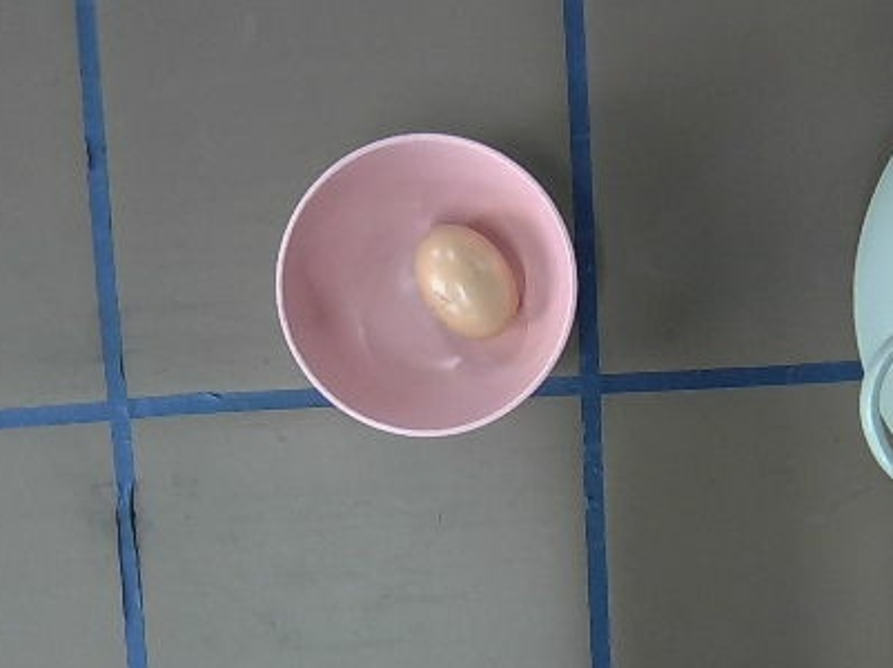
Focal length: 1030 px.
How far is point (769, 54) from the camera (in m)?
0.497
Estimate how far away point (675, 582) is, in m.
0.523
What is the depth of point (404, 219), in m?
0.498
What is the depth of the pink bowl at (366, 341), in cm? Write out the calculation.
Physical size ≈ 13.4 cm
Edges: (426, 134), (426, 435)
Apparent size = 435 - 134 = 301 px
Distance = focal length × physical size / apparent size = 1030 × 13.4 / 301 = 45.9 cm
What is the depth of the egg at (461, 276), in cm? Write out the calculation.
Physical size ≈ 5.8 cm
Edges: (423, 238), (509, 324)
Apparent size = √((509 - 423)² + (324 - 238)²) = 122 px
Distance = focal length × physical size / apparent size = 1030 × 5.8 / 122 = 49.0 cm
